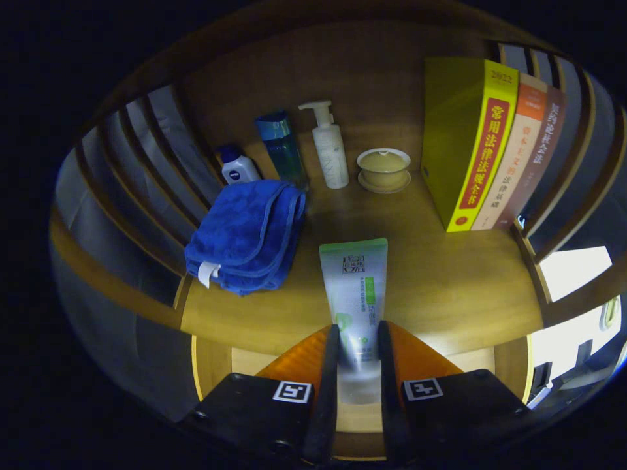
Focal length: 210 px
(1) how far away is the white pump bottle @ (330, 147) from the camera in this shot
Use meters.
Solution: Close to 0.312 meters.
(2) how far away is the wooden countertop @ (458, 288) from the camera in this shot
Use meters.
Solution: Close to 0.207 meters.
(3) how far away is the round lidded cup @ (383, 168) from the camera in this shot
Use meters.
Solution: Close to 0.300 meters.
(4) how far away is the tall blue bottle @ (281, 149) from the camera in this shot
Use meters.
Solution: Close to 0.310 meters.
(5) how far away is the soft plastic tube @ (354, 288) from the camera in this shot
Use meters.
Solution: Close to 0.127 meters.
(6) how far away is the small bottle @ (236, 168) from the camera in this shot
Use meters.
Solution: Close to 0.357 meters.
